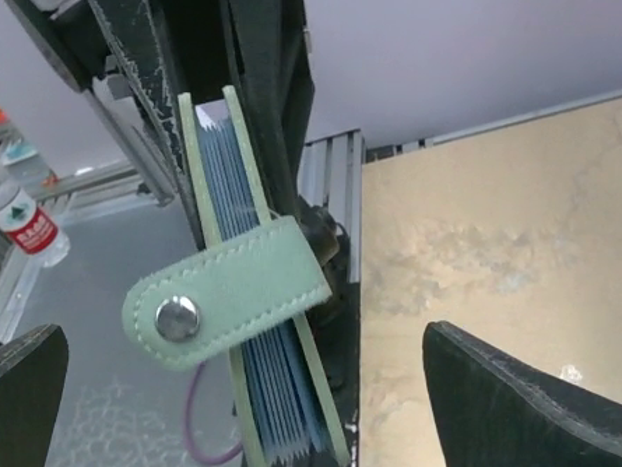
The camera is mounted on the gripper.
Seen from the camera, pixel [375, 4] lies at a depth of 71 centimetres.
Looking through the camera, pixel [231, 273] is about 13 centimetres away.
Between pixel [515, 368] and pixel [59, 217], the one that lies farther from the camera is pixel [59, 217].
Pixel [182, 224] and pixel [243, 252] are 73 centimetres apart.
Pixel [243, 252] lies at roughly 14 centimetres from the camera.
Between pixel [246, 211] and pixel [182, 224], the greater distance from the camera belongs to pixel [182, 224].
